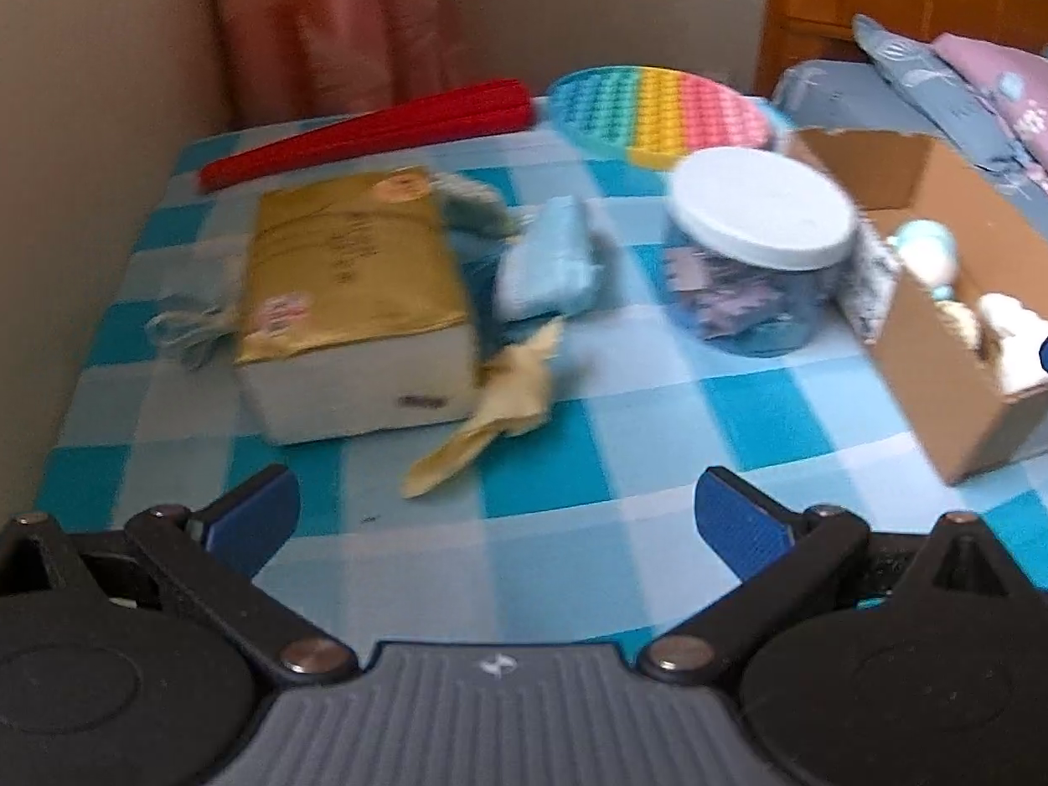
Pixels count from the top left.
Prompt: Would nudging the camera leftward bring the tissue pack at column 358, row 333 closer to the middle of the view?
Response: Yes.

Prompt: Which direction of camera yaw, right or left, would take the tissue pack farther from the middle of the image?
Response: Right.

